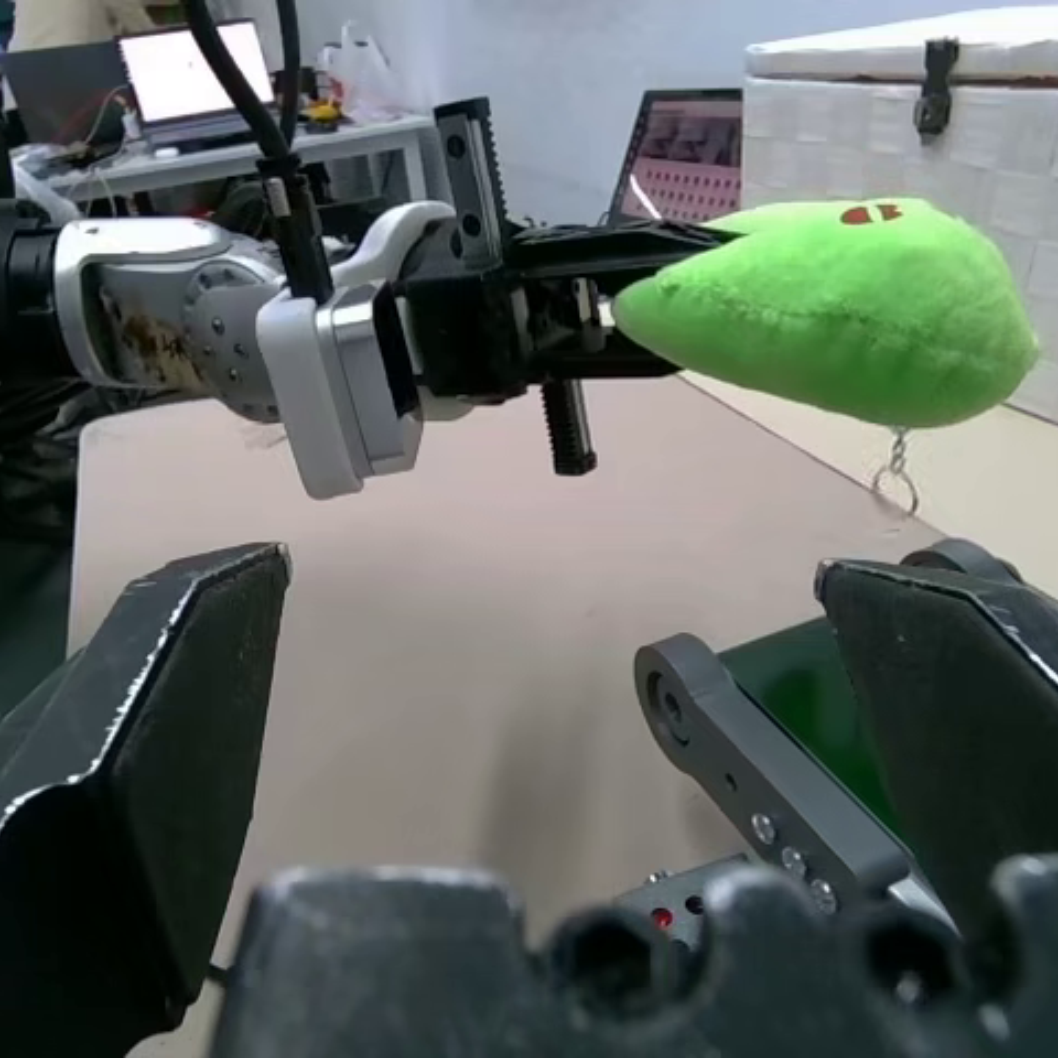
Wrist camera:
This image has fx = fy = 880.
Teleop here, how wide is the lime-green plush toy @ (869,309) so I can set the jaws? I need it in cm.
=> Around 4.0 cm, I'd say.
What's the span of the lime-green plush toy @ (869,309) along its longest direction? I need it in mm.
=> It measures roughly 70 mm.
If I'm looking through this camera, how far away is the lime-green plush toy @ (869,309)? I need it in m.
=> I'd say 0.166 m.
